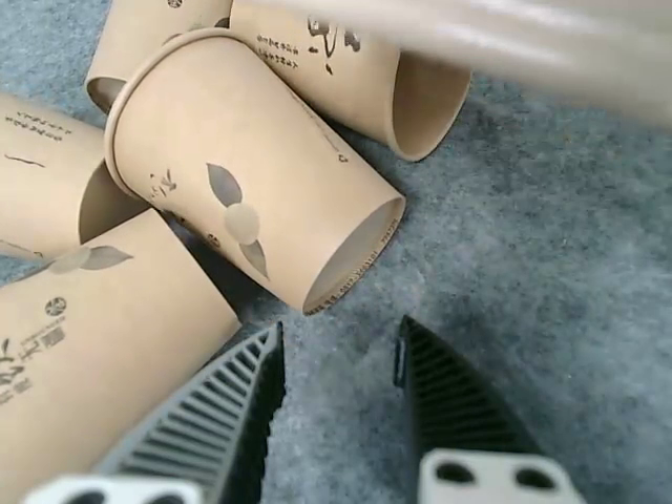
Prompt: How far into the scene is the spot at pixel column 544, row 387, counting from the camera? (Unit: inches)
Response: About 6.0 inches.

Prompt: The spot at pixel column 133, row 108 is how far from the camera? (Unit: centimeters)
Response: I'd estimate 14.9 centimeters.

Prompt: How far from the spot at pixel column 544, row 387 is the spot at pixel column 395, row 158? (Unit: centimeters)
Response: ~10.2 centimeters

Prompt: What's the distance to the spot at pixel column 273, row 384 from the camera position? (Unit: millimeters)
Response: Somewhere near 114 millimeters.

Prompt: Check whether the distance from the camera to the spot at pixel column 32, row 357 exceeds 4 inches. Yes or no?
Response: yes

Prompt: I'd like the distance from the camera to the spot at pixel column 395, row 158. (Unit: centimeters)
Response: It's about 19.6 centimeters away.

